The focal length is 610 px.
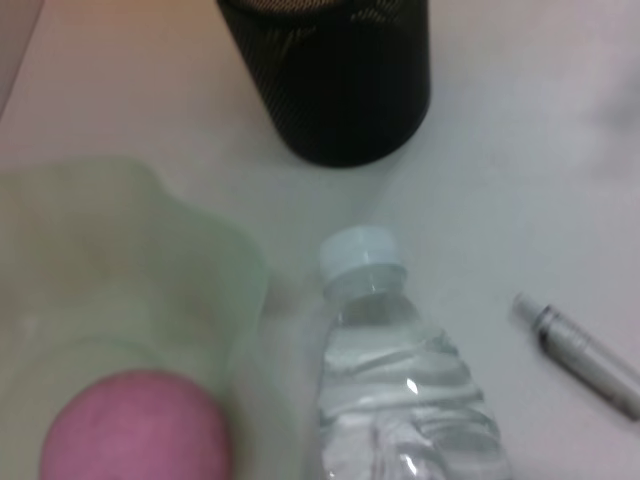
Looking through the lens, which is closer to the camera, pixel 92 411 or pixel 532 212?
pixel 92 411

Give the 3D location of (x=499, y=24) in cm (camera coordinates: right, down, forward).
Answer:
(9.1, -10.6, 29.9)

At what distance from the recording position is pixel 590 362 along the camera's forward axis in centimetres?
22.9

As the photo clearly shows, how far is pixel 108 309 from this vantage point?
0.937 ft

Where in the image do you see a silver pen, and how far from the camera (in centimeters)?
[584,354], 23.1 centimeters

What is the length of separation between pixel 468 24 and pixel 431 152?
7.3cm

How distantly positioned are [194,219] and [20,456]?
0.448 feet

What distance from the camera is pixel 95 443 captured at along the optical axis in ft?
0.678

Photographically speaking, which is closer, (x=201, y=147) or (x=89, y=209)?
(x=89, y=209)

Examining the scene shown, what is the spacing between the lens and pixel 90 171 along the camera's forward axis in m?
0.258

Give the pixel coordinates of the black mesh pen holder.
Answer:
(340, 80)

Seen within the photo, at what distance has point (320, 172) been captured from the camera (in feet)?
0.955

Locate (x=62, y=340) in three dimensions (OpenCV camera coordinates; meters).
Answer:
(-0.117, 0.046, 0.286)

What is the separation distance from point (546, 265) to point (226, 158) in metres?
0.158

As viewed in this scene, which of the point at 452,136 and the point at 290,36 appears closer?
the point at 290,36

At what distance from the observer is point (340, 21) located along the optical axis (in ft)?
0.650

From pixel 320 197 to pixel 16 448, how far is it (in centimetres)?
17.6

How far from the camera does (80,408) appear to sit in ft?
0.714

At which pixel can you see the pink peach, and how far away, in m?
(134, 429), 0.208 m

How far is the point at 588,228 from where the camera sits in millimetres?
254

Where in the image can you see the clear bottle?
(400, 399)
